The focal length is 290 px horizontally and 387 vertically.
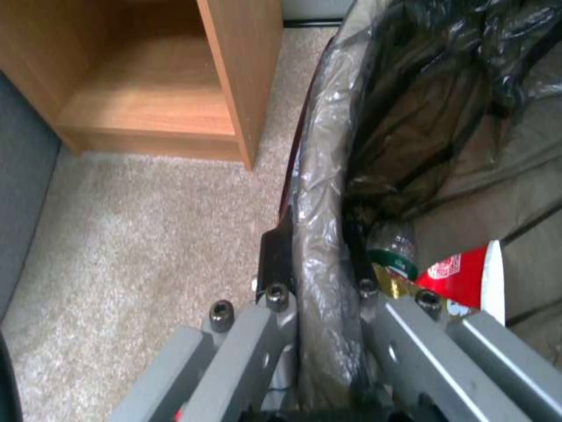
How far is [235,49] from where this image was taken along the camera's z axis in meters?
0.399

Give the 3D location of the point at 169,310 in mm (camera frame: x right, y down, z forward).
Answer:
(-175, 114, 455)

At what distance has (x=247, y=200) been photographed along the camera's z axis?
51.4 cm

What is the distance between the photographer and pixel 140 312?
18.08 inches

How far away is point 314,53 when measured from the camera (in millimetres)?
620

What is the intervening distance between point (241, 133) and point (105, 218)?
0.965 feet

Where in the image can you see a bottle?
[395,249]

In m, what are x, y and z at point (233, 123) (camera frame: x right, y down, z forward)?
(-0.071, -0.106, 0.447)

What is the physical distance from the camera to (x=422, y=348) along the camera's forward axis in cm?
7.3

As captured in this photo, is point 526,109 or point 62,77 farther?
point 62,77

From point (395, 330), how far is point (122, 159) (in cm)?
62.6

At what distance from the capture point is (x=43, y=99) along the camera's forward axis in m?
0.527

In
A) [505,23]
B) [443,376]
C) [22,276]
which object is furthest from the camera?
[22,276]

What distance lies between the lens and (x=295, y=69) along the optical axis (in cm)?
60.8

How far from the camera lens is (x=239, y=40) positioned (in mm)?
410

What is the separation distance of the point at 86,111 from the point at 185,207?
248mm

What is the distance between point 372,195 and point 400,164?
2.5cm

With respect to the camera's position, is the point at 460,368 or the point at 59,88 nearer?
the point at 460,368
